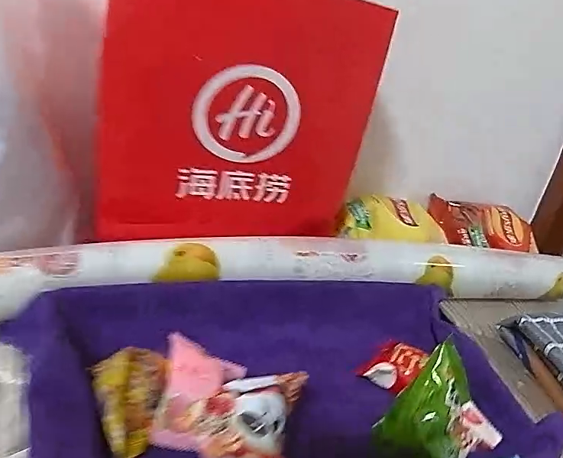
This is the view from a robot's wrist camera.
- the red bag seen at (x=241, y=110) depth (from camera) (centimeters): 36.5
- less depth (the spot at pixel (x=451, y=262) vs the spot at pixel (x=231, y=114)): spot at pixel (x=231, y=114)
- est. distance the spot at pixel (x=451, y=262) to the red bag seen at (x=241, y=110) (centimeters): 25.7
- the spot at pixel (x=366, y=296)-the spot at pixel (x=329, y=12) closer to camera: spot at pixel (x=329, y=12)
